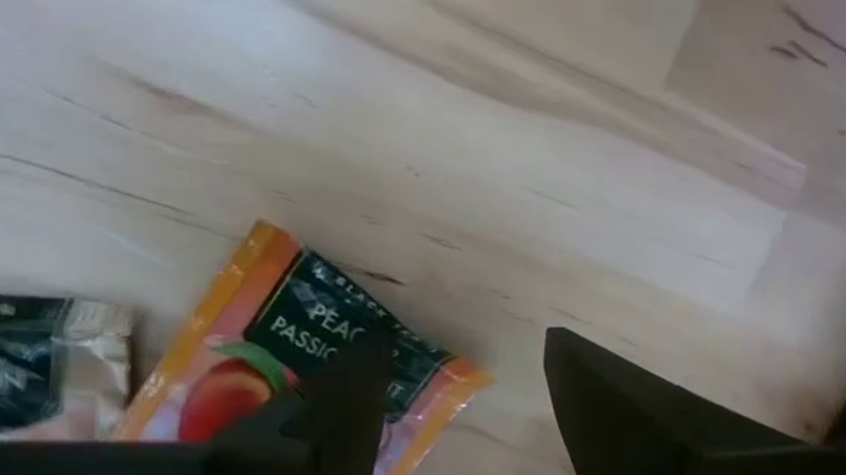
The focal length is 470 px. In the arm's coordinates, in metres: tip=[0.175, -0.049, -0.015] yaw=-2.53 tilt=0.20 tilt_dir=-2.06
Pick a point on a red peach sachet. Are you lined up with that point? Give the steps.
Red peach sachet: pixel (283, 347)
Going straight down, the gripper lands at: (460, 332)
Error right in the picture ≈ -0.041 m
Error up in the picture ≈ 0.002 m
Picture right, in the arm's axes = (cos(yaw), sin(yaw)) = (cos(-2.53), sin(-2.53)) = (-0.819, -0.574)
Picture up, in the arm's axes = (-sin(yaw), cos(yaw)) = (0.574, -0.819)
Move = error right × picture right + error up × picture up = -0.041 × (-0.819, -0.574) + 0.002 × (0.574, -0.819) = (0.035, 0.022) m
Goal = tip + move = (0.175, -0.049) + (0.035, 0.022) = (0.210, -0.027) m
Distance to move = √(0.035² + 0.022²) = 0.041 m
Lined up (within 0.02 m)? 0.041 ≥ 0.02, so no
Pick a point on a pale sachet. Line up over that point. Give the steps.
Pale sachet: pixel (23, 378)
Going straight down, the gripper lands at: (460, 332)
Error right in the picture ≈ -0.093 m
Error up in the picture ≈ -0.001 m
Picture right, in the arm's axes = (cos(yaw), sin(yaw)) = (cos(-2.53), sin(-2.53)) = (-0.819, -0.574)
Picture up, in the arm's axes = (-sin(yaw), cos(yaw)) = (0.574, -0.819)
Move = error right × picture right + error up × picture up = -0.093 × (-0.819, -0.574) + (-0.001) × (0.574, -0.819) = (0.076, 0.054) m
Goal = tip + move = (0.175, -0.049) + (0.076, 0.054) = (0.251, 0.005) m
Distance to move = √(0.076² + 0.054²) = 0.093 m
Already lined up (within 0.02 m)? 0.093 ≥ 0.02, so no
